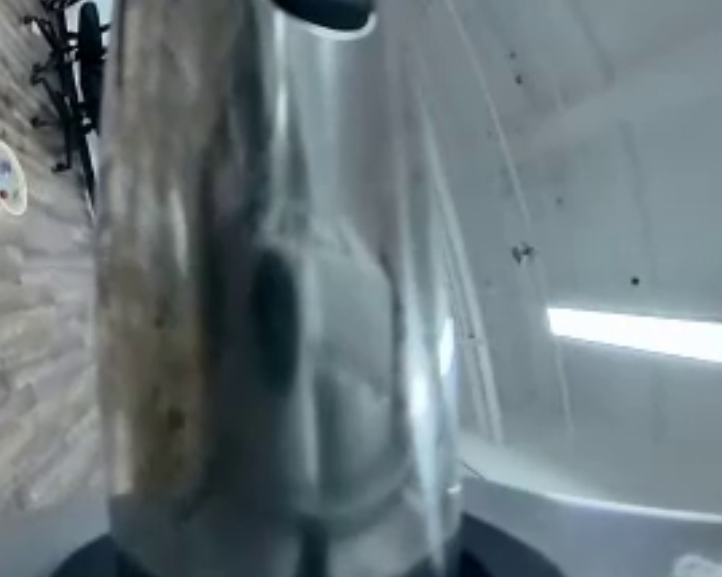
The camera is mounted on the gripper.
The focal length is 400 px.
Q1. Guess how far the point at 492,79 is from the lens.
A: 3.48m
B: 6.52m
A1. A

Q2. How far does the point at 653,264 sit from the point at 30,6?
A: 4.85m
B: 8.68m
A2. A

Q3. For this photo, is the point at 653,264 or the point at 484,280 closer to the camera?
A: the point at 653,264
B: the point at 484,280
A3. A

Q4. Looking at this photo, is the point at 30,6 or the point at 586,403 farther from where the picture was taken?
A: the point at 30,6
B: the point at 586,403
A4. B

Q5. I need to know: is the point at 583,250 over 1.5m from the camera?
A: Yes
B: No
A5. A

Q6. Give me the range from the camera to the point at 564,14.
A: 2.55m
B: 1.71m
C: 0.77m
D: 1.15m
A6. A

